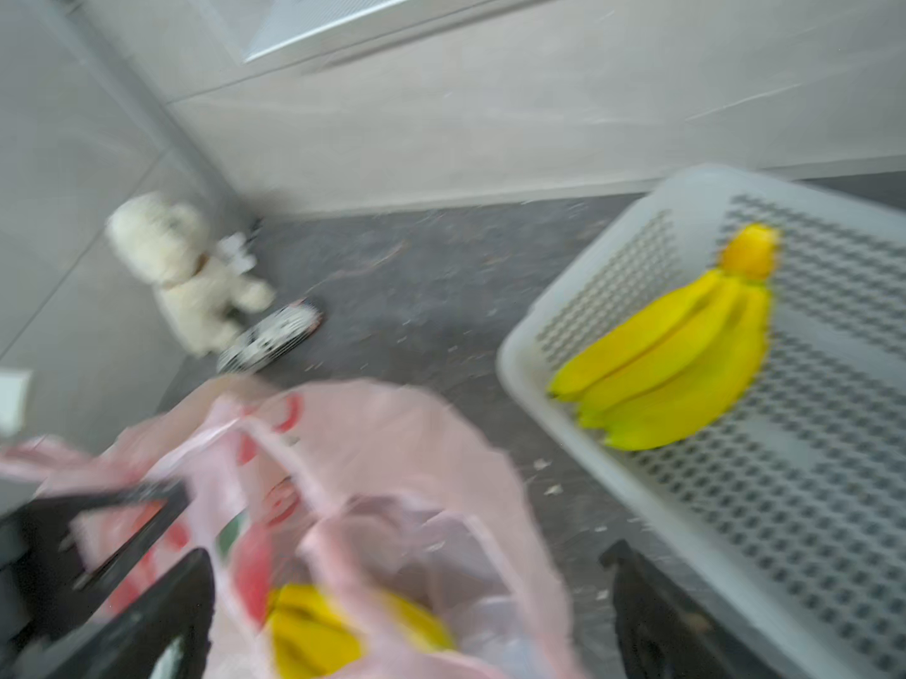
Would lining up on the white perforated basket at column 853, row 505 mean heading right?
yes
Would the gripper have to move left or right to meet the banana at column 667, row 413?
I'd say right.
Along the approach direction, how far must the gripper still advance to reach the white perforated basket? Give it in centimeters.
Roughly 15.7 centimetres ahead of the tips.
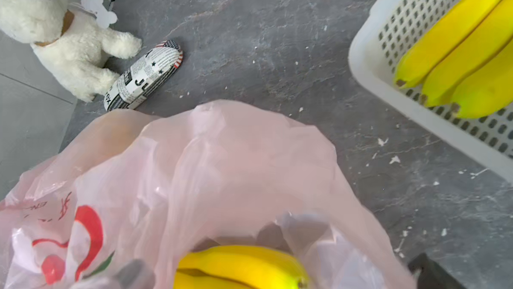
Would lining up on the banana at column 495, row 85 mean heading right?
yes
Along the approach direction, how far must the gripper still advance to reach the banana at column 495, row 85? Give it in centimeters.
Roughly 14.9 centimetres ahead of the tips.
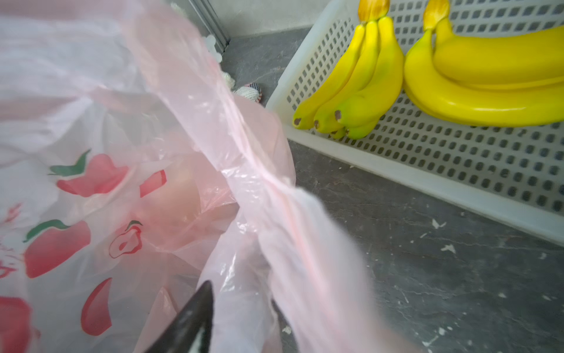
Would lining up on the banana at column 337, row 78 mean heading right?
yes
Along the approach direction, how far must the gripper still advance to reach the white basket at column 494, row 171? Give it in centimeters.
Roughly 13.1 centimetres ahead of the tips.
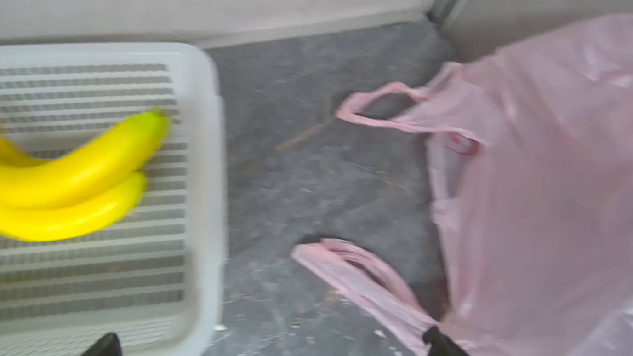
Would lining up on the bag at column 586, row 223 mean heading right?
yes
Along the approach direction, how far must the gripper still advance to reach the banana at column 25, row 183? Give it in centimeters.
Roughly 15.5 centimetres ahead of the tips.
